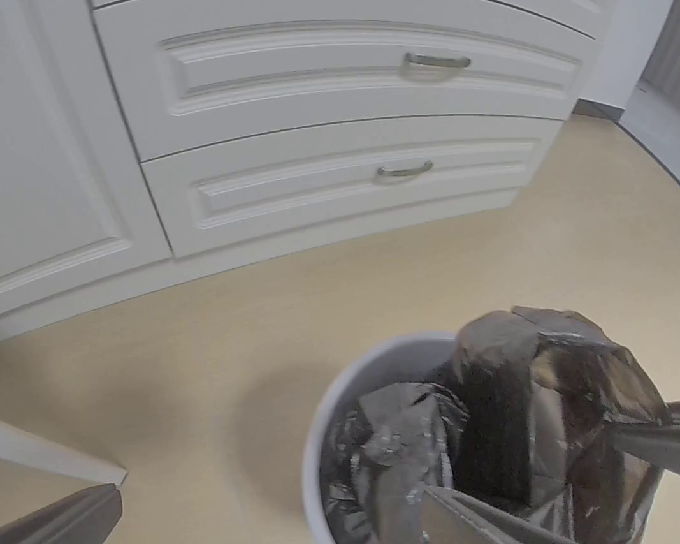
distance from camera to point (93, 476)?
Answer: about 27.0 cm
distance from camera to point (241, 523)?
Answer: about 33.7 cm
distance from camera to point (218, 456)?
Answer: about 38.8 cm
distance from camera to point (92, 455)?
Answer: about 34.4 cm
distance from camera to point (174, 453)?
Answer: about 37.6 cm
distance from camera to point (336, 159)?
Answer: about 49.5 cm
